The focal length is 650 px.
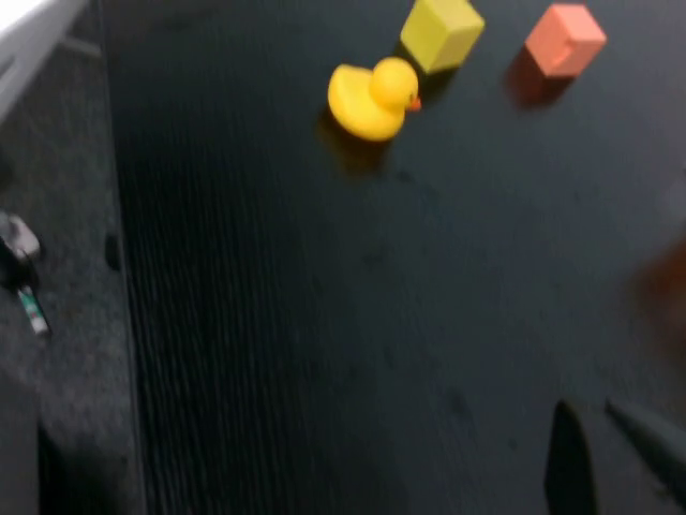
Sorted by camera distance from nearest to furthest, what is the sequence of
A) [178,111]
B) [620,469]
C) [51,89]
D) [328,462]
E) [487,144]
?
[620,469], [328,462], [178,111], [487,144], [51,89]

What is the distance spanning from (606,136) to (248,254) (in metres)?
0.295

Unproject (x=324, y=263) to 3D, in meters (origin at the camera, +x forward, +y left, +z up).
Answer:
(0.335, 0.009, 0.004)

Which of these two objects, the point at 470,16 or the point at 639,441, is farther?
the point at 470,16

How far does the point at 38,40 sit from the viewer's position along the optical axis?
0.350 meters

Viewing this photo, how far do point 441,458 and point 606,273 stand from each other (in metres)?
0.177

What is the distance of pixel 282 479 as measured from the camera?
10.82 inches

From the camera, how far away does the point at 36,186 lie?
1120 millimetres

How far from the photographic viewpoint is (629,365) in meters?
0.375

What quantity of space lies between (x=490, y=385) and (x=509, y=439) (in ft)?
0.091

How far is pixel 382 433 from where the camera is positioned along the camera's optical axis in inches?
11.82

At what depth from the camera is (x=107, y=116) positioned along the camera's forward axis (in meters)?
0.334

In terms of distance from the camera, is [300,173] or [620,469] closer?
[620,469]

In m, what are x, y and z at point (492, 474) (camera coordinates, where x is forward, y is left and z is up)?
(0.310, -0.072, -0.096)

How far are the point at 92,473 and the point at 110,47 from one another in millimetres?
743

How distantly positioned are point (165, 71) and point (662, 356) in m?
0.329

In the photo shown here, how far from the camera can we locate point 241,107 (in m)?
0.366

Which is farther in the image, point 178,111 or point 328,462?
point 178,111

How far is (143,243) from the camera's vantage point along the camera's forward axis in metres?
0.305

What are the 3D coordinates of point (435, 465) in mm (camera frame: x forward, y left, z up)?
(302, -44, -89)

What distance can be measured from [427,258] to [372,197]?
1.81 inches

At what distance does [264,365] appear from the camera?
297 millimetres

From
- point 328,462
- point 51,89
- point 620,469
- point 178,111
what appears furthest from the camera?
point 51,89
